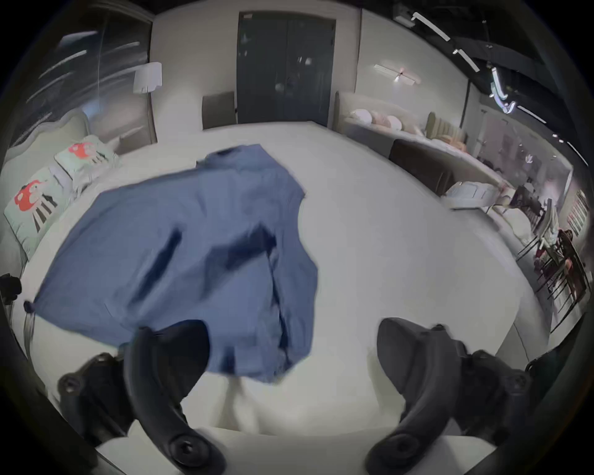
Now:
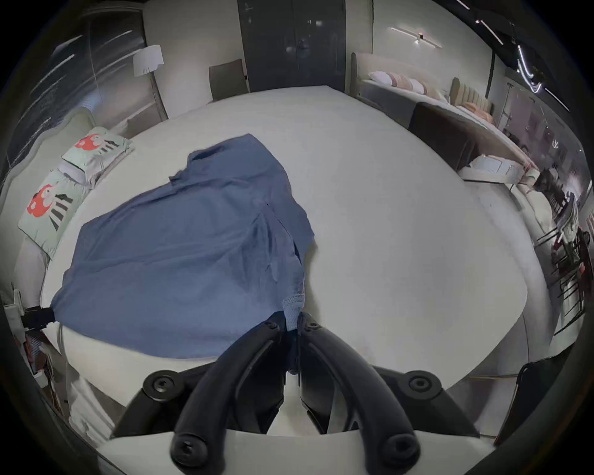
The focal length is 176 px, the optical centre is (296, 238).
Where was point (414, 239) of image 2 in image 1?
[408, 253]
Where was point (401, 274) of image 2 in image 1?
[401, 284]
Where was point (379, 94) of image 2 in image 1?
[359, 132]
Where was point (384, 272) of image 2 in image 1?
[385, 284]
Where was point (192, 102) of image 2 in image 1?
[183, 129]
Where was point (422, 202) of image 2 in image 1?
[410, 220]
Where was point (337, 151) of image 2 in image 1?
[327, 177]
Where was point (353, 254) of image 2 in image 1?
[352, 268]
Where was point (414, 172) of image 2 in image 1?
[399, 195]
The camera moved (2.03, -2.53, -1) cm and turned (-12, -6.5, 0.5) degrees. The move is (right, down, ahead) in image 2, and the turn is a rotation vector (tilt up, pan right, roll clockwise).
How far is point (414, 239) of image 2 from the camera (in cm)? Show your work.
Same point in image 1: (408, 253)
Lens distortion: too large to triangulate
Estimated depth ≈ 20.4 cm
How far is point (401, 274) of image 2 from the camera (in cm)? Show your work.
Same point in image 1: (401, 284)
Lens distortion: too large to triangulate
Estimated depth ≈ 18.1 cm
